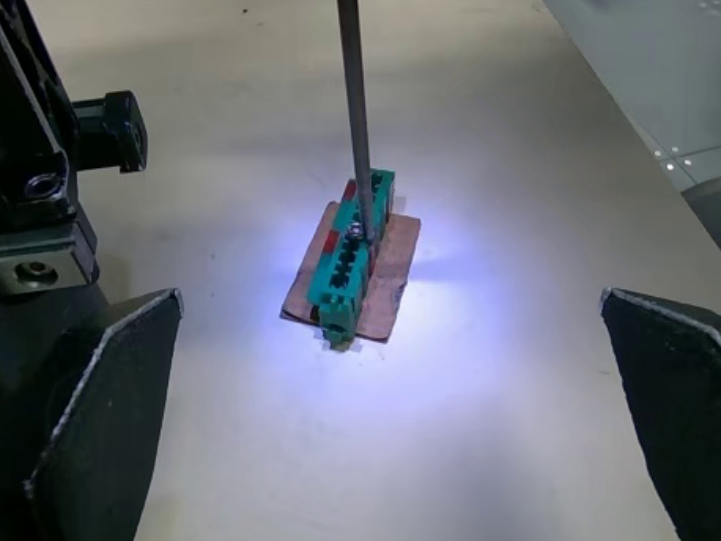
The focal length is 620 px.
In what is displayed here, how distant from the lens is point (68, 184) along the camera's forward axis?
9.3 centimetres

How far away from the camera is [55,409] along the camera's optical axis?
0.062 meters

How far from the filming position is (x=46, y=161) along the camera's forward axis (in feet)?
0.296

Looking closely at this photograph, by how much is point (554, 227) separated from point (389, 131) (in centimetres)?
6.2

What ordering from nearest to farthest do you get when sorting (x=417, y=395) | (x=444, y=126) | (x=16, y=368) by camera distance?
(x=16, y=368)
(x=417, y=395)
(x=444, y=126)

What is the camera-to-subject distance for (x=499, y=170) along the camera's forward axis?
18.7 centimetres

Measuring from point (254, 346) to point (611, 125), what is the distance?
0.434 ft

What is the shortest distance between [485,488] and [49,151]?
10.2 centimetres

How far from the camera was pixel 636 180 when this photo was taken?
0.181 meters

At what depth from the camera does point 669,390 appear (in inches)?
3.27

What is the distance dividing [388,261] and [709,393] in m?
0.099

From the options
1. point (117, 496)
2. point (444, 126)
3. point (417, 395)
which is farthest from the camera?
point (444, 126)

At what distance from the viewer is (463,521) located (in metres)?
0.123

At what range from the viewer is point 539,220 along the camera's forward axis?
6.81 inches

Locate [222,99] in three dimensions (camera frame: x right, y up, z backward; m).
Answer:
(-0.048, 0.060, -0.215)

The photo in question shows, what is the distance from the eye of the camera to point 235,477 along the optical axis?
130mm

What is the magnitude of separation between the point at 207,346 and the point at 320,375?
0.097ft

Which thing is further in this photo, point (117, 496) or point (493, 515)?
point (493, 515)

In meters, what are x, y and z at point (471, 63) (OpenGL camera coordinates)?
(0.040, 0.075, -0.223)

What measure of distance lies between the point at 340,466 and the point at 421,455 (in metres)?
0.017

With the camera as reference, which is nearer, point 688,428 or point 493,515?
point 688,428

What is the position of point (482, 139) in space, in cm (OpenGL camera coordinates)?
(3.8, 4.1, -19.6)

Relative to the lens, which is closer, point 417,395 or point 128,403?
point 128,403
